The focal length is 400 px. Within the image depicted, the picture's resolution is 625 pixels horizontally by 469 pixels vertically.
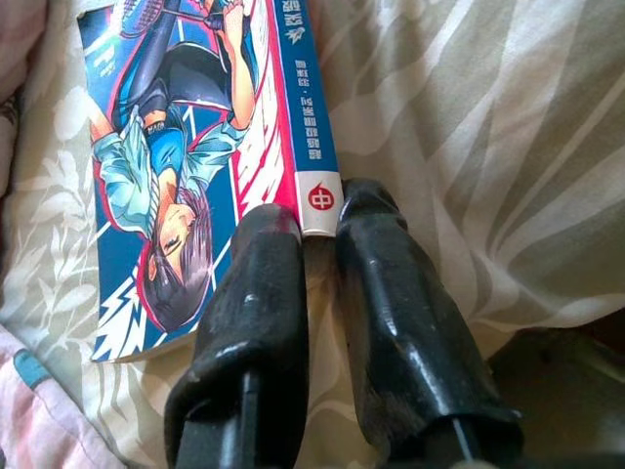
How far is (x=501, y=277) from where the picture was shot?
11.5 cm

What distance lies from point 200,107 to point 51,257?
0.490ft

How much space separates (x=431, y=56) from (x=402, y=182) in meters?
0.040

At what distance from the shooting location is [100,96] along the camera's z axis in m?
0.220

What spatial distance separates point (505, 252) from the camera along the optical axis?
0.113m

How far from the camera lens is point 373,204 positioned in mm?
106

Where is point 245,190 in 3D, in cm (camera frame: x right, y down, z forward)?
(-2.3, -1.4, 14.0)

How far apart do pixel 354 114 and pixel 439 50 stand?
32 mm

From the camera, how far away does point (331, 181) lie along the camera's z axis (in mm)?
110

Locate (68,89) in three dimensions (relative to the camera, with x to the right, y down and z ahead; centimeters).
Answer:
(-17.4, -10.2, 28.1)

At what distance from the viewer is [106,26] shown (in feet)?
0.739

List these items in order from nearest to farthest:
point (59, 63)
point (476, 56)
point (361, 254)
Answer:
1. point (361, 254)
2. point (476, 56)
3. point (59, 63)

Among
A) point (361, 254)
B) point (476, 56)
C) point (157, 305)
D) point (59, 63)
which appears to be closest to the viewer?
point (361, 254)

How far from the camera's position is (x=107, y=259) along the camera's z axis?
0.672 ft

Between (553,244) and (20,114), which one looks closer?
(553,244)

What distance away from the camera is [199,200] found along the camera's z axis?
16.2cm

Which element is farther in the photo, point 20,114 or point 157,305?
point 20,114

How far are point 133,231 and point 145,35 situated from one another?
102 millimetres

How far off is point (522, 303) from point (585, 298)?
0.057 feet

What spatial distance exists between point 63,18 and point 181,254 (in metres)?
0.267

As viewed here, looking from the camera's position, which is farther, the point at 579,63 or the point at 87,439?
the point at 87,439

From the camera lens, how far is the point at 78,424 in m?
0.186

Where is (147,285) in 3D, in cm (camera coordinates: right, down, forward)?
(-7.5, 2.6, 18.1)
